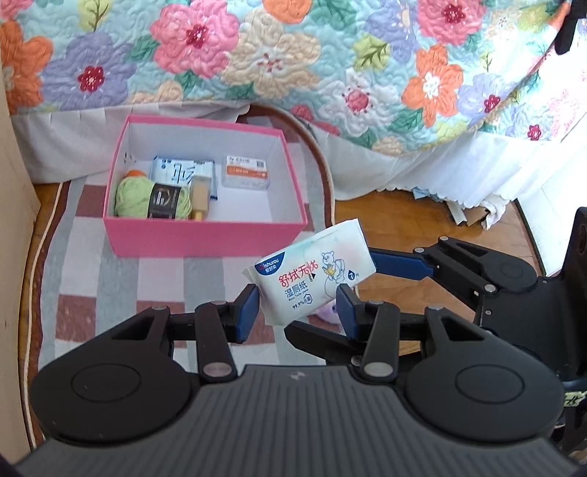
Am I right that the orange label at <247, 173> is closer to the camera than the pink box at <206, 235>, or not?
No
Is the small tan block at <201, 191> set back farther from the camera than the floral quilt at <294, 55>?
Yes
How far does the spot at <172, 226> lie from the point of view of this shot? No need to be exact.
316mm
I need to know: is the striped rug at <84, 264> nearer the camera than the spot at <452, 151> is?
Yes
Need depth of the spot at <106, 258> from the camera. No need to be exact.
339mm
